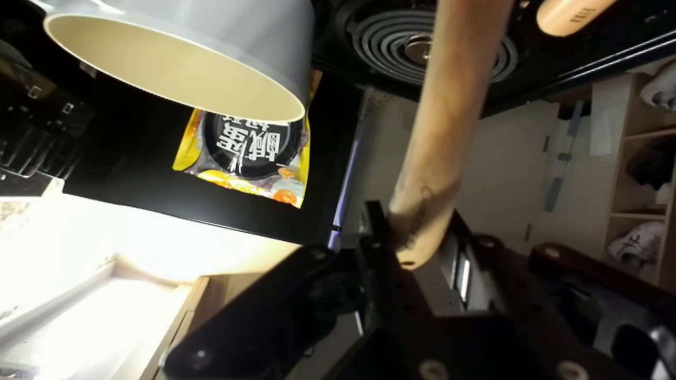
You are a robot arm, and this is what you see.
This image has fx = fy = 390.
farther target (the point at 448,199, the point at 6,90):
The point at 6,90.
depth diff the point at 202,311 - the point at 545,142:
-2408 millimetres.
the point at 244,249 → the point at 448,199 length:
1175 millimetres.
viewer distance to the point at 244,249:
1249 millimetres.
